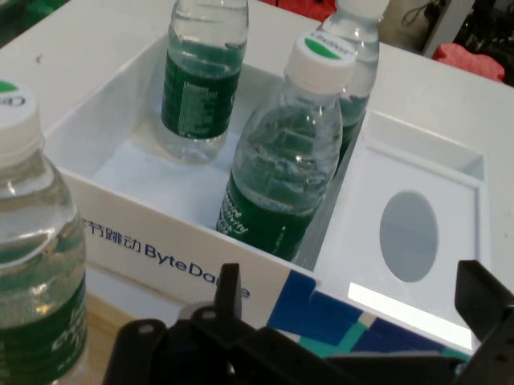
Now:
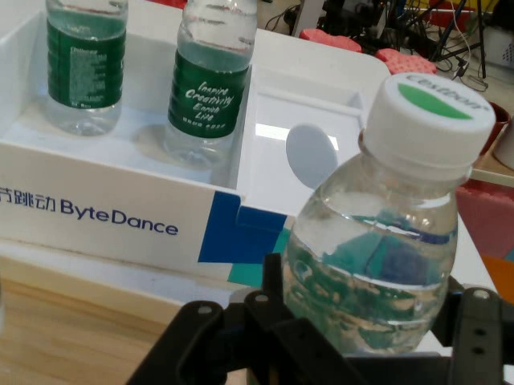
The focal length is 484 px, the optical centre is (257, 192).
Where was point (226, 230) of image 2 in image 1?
[298, 306]
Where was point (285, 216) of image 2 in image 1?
[361, 312]
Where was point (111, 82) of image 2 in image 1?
[218, 116]
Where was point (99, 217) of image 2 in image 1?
[177, 266]
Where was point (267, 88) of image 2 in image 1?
[377, 143]
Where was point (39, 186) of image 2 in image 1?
[128, 230]
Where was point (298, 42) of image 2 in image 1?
[430, 65]
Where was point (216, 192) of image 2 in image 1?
[291, 271]
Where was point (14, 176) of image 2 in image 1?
[107, 217]
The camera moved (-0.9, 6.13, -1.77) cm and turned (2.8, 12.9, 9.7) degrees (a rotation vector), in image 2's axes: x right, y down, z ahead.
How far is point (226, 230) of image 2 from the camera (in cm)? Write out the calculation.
Same point in image 1: (298, 306)
Lens distortion: small
Corrected for the turn = (298, 306) rotated by (-2.8, -12.9, -9.7) degrees = (210, 332)
Shift in y = 332 - 230 = 102 px
Pixels from centre = 332 - 192 = 140 px
Depth = (focal length × move down - pixels from centre × move ahead) / shift = (484 × 6.13 - 140 × (-1.77)) / 102 = (2966.92 - (-247.8)) / 102 = 3214.72 / 102 = 31.5 cm
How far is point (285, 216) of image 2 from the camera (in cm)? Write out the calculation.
Same point in image 1: (361, 312)
Lens distortion: small
Corrected for the turn = (361, 312) rotated by (-2.8, -12.9, -9.7) degrees = (272, 324)
Shift in y = 324 - 216 = 108 px
Pixels from centre = 324 - 192 = 132 px
Depth = (focal length × move down - pixels from centre × move ahead) / shift = (484 × 6.13 - 132 × (-1.77)) / 108 = (2966.92 - (-233.64)) / 108 = 3200.56 / 108 = 29.6 cm
